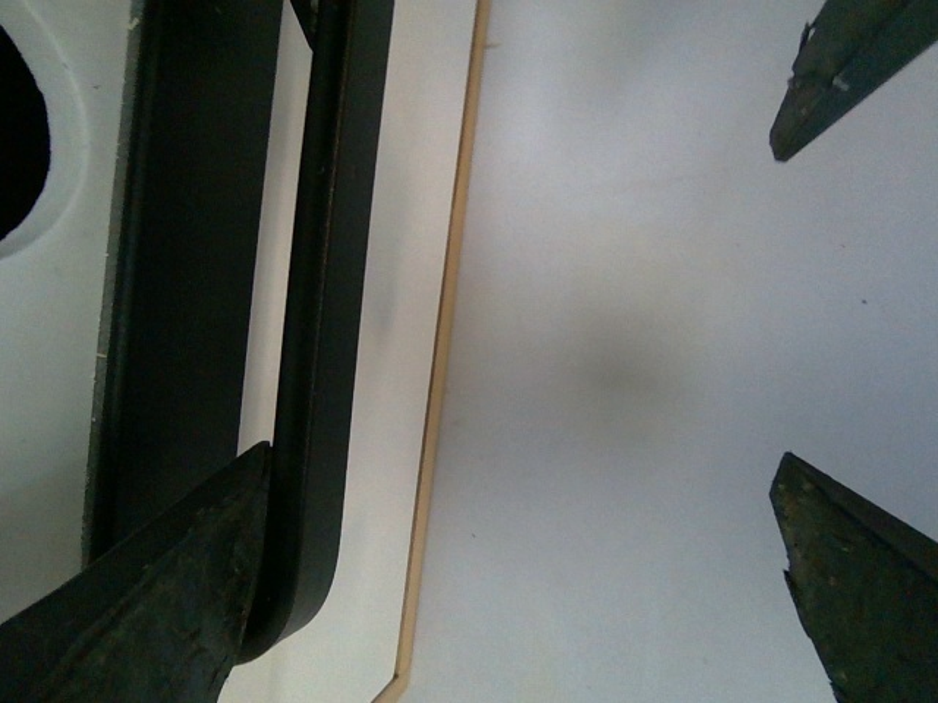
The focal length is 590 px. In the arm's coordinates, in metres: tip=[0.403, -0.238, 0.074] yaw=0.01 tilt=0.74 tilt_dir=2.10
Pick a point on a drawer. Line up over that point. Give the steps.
Drawer: at (46, 438)
Spot straight below the gripper: (633, 449)
Error right in the picture ≈ -0.061 m
Error up in the picture ≈ 0.007 m
Picture right, in the arm's axes = (cos(yaw), sin(yaw)) = (cos(0.01), sin(0.01)) = (1.000, 0.010)
Picture up, in the arm's axes = (-sin(yaw), cos(yaw)) = (-0.010, 1.000)
Move = error right * picture right + error up * picture up = -0.061 * (1.000, 0.010) + 0.007 * (-0.010, 1.000) = (-0.061, 0.006) m
New position = tip + move = (0.403, -0.238) + (-0.061, 0.006) = (0.342, -0.232) m
Length of the move = sqrt((-0.061)^2 + 0.006^2) = 0.061 m
Lined up to begin with (within 0.02 m)? 0.061 >= 0.02, so no
